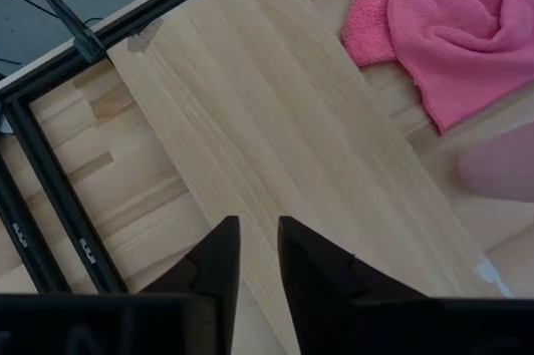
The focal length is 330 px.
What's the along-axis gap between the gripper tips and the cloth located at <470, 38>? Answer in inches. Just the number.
10.0
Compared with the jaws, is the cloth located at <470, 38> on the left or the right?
right
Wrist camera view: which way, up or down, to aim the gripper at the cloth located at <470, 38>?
up
